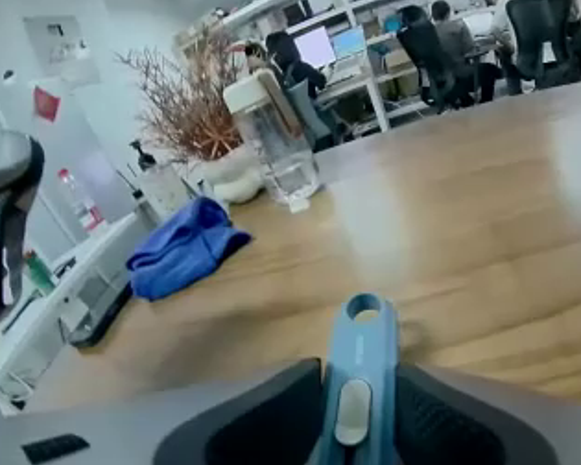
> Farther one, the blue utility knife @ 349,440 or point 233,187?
Point 233,187 is further away.
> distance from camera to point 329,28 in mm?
Maybe 2438mm.
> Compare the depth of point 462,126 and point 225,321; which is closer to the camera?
Point 225,321 is nearer the lens.
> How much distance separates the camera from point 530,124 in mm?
Estimated at 245mm.
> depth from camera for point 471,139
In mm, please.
That's 283mm.
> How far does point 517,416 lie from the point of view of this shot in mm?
The depth is 48mm.
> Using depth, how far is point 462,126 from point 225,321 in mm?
The distance is about 379mm.
